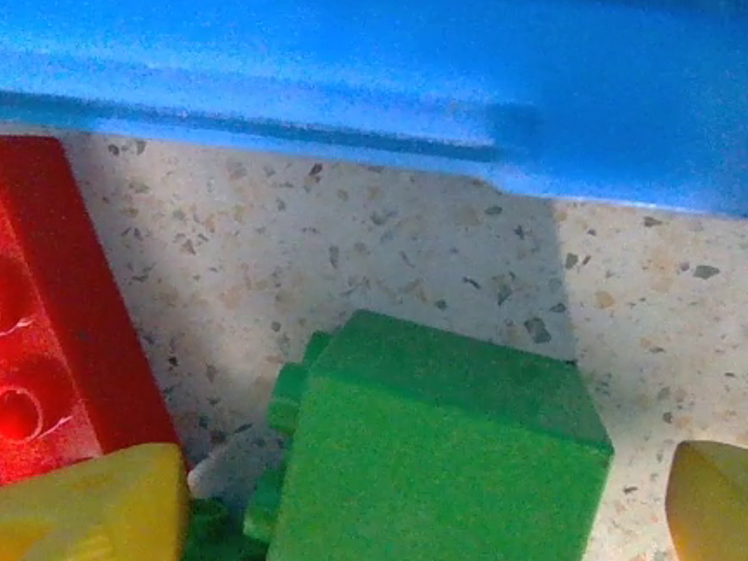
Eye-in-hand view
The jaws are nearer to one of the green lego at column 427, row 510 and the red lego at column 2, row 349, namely the green lego.
